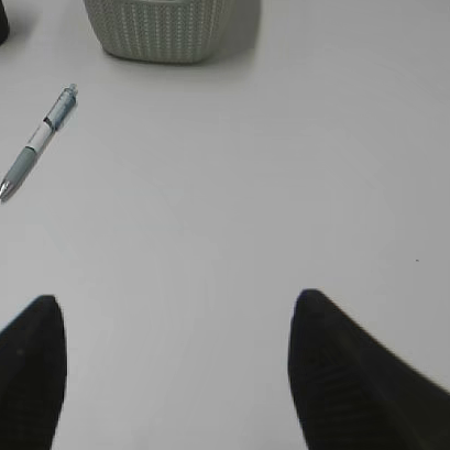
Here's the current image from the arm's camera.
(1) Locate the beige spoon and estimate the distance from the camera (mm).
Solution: not visible
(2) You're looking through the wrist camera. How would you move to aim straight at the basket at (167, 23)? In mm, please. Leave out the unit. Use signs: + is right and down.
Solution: (-4, -33)
